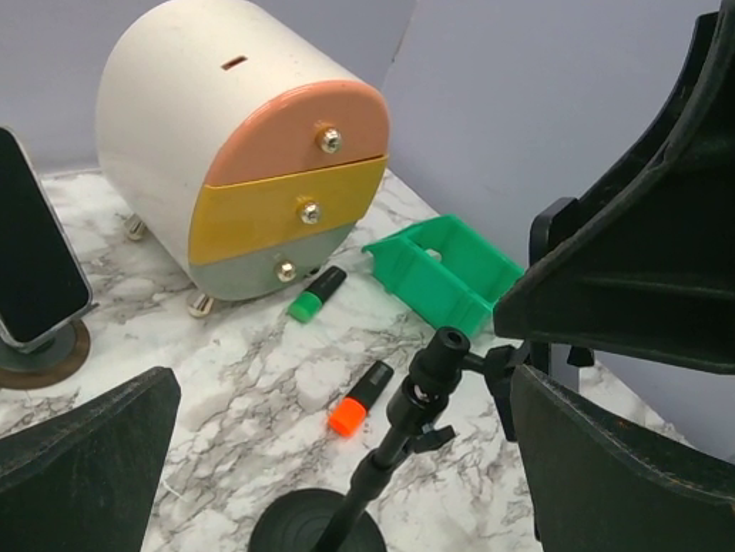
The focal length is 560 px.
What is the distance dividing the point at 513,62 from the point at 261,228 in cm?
48.3

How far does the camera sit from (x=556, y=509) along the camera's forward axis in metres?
0.112

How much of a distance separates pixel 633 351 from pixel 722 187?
0.183 feet

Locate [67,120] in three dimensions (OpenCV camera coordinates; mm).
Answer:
(-335, -173, 630)

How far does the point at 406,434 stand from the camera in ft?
0.973

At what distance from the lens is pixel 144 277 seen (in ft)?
1.902

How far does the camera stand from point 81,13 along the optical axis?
0.568 metres

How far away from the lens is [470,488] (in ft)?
1.742

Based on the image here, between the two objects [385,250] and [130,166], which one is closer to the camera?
[130,166]

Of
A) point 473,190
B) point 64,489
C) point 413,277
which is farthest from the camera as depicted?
point 473,190

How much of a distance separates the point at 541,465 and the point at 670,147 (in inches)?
3.71

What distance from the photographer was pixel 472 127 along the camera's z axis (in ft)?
2.830

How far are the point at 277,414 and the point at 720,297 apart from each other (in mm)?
419

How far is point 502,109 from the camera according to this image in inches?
32.26

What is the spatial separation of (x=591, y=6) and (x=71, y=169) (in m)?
0.660

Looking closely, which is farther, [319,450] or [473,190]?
[473,190]

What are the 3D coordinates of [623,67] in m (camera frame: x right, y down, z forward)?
(0.314, -0.254, 0.694)

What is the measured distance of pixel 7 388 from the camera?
1.443 ft

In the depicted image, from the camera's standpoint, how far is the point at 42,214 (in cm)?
41.7

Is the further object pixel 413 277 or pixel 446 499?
pixel 413 277

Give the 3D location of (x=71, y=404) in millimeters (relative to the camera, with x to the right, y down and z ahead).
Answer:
(-242, 105, 450)

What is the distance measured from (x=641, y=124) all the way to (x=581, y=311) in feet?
1.980

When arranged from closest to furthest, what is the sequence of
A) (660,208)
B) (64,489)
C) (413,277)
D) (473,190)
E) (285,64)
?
1. (64,489)
2. (660,208)
3. (285,64)
4. (413,277)
5. (473,190)
